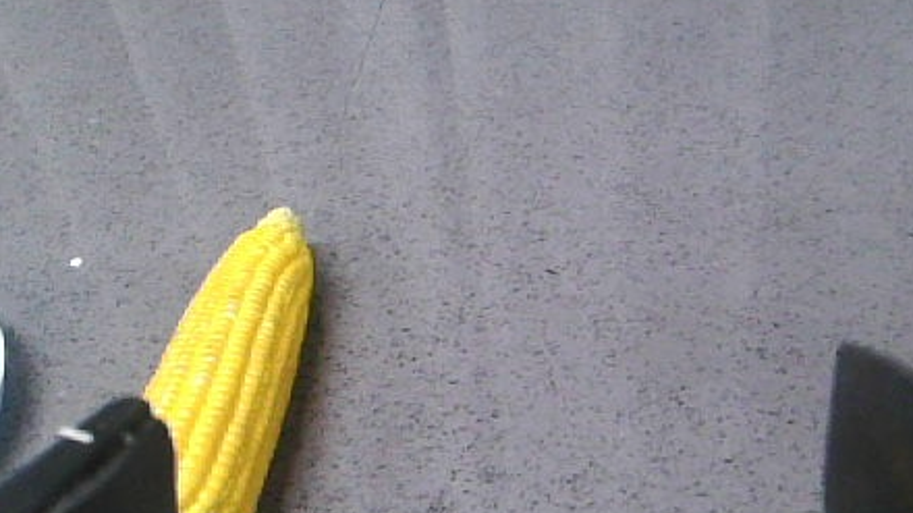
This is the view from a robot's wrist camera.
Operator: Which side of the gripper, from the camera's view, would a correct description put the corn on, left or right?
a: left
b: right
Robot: a: left
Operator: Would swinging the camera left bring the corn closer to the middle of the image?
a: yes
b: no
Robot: a: yes
